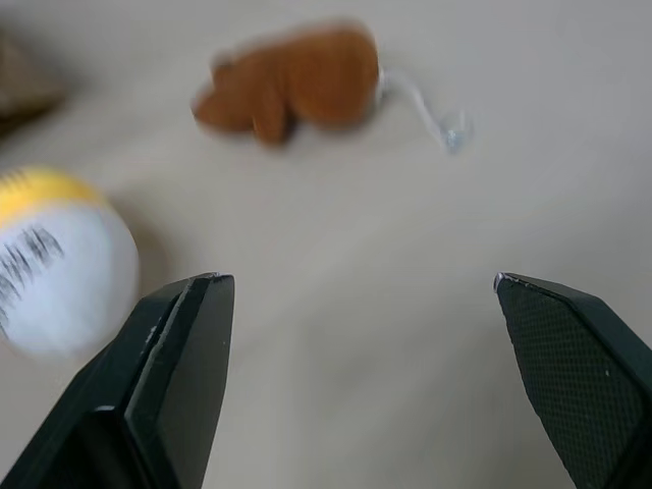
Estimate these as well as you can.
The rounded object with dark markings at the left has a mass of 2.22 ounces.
Tell me the distance between the camera and the spot at <193, 471>.
0.066 meters
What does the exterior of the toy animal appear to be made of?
Soft plush fabric
How much more distant than the spot at <517, 359> is the bear at pixel <291, 82>?
0.126 meters
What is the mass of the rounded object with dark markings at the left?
Its mass is 2.22 ounces.
Does the spot at <98, 360> sit beyond the 0.08 meters mark from the camera? True or false?
false
What's the depth to the spot at pixel <55, 261>?
0.150 meters
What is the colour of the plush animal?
Brown
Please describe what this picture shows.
The picture shows a brown plush animal with a pale cord or tag attached and a rounded white and yellow object with dark markings on a pale surface, with two dark gripper fingers in the foreground.
